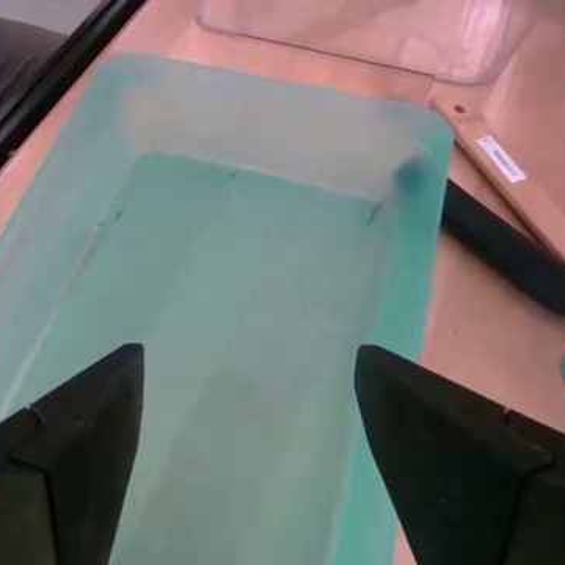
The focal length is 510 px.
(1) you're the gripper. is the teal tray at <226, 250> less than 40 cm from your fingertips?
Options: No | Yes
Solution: Yes
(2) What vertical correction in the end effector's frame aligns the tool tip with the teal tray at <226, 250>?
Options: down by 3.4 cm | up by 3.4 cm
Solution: down by 3.4 cm
